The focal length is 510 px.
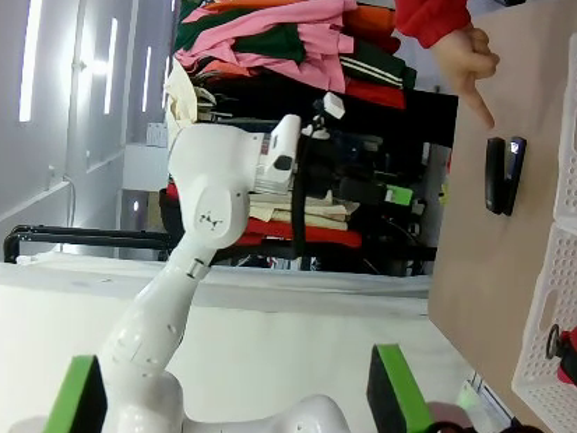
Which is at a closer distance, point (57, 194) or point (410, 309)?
point (410, 309)

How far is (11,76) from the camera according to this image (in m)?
2.297

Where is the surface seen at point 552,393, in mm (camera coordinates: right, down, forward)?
(331, 214, 541)

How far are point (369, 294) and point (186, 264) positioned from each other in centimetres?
157.1

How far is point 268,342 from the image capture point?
5.936ft

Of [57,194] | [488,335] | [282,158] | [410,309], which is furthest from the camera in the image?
[57,194]

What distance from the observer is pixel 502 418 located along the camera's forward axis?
86.6 cm

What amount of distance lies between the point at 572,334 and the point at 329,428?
0.492 meters

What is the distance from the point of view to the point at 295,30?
1.712 m

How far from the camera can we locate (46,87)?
2812mm

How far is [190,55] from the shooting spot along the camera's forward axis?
1733mm

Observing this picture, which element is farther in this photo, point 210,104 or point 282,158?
point 210,104

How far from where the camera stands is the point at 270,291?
2056 millimetres

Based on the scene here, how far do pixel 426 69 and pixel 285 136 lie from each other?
2674mm

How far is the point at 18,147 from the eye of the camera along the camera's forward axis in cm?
251.3

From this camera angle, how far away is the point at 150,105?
16.994ft

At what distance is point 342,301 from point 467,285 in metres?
1.218

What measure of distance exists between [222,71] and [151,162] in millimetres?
3335

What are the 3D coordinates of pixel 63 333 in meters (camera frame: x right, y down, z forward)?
(-0.738, 0.391, 1.530)

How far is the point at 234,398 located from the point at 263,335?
269 millimetres

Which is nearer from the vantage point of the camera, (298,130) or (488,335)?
(298,130)

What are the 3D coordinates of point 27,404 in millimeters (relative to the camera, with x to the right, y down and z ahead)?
(-906, 673, 1532)

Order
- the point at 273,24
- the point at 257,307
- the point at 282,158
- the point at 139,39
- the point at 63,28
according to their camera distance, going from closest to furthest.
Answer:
the point at 282,158, the point at 273,24, the point at 257,307, the point at 63,28, the point at 139,39
